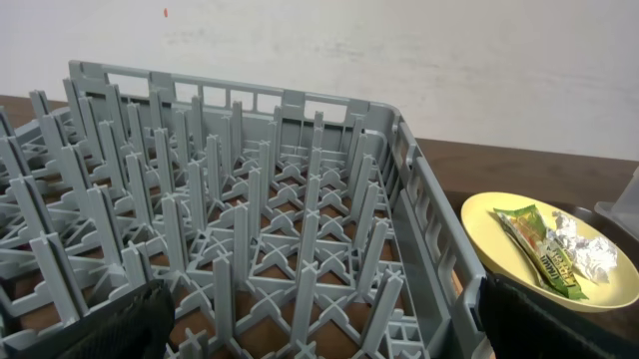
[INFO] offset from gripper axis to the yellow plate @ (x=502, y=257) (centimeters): 20.0 to the right / 16.2 down
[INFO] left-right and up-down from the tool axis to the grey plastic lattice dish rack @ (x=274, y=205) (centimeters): 5.6 to the left / 12.2 down
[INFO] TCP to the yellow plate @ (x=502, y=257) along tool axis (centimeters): 21.3
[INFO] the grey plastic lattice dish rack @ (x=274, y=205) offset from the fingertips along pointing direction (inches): 10.1
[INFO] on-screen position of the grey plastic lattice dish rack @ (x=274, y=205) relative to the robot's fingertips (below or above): above
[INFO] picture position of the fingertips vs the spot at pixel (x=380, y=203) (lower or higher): lower
